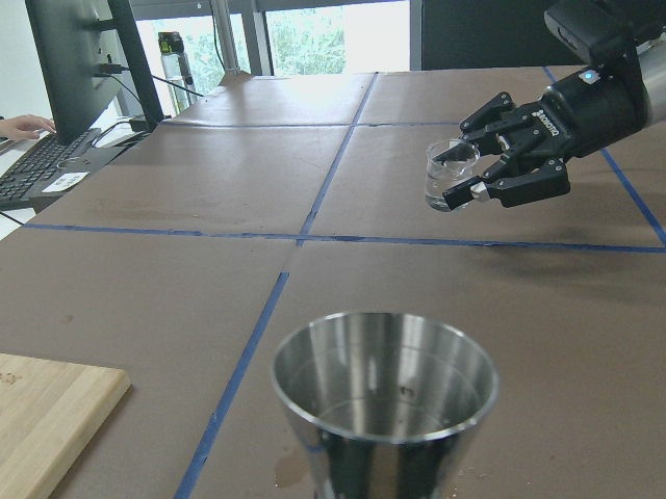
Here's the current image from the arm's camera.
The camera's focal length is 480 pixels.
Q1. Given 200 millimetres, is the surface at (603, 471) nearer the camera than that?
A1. no

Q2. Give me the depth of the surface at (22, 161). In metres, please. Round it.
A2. 1.12 metres

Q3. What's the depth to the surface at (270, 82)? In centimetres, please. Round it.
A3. 123 centimetres

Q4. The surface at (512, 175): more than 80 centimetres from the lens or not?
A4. no

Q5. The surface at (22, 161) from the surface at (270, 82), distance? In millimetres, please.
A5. 613 millimetres

